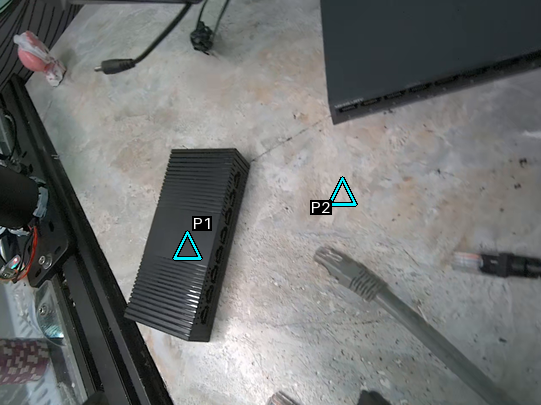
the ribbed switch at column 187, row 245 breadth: 2.7 in
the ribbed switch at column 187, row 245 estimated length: 5.5 in
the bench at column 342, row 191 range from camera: 8.1 in
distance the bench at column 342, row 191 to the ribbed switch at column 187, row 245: 4.7 in
